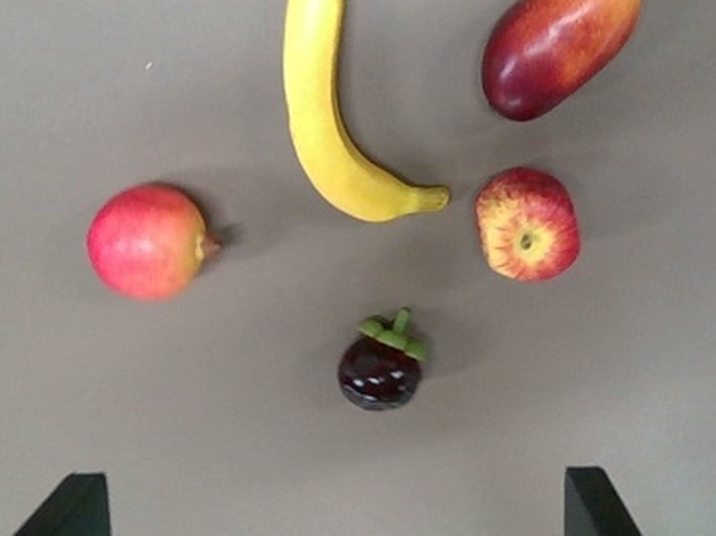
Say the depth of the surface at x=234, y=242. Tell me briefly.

57.5 centimetres from the camera.

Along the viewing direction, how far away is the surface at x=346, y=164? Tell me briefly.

50.9 centimetres from the camera.

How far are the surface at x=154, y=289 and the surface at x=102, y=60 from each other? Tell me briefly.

15.9 centimetres or so.

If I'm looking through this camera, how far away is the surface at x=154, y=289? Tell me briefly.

Estimated at 52.8 centimetres.

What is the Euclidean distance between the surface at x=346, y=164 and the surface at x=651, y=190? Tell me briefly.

It's about 21.7 centimetres.

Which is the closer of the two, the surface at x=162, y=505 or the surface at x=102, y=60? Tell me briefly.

The surface at x=102, y=60 is in front.

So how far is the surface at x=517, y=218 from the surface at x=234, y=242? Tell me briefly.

approx 21.2 centimetres

